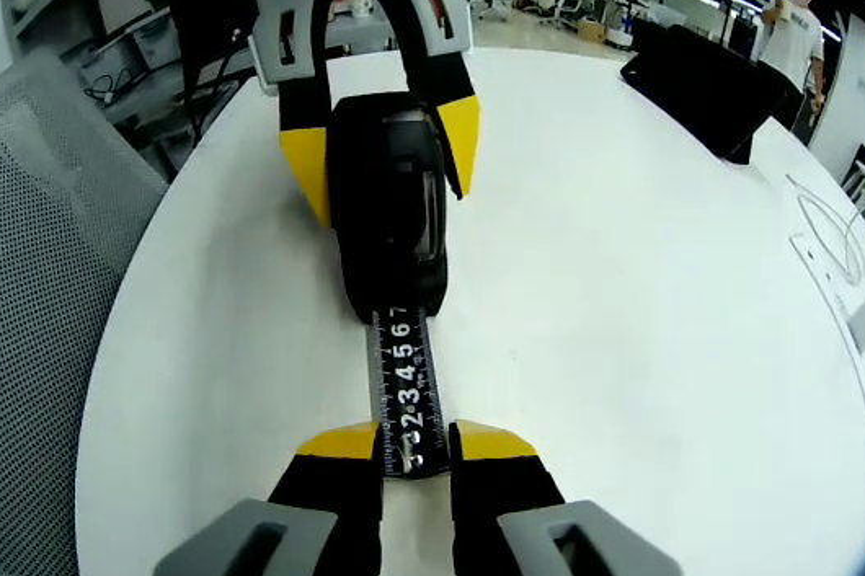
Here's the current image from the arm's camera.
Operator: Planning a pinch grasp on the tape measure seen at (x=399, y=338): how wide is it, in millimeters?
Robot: Approximately 23 millimeters.
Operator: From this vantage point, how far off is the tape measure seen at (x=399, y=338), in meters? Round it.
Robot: 0.14 meters or so.
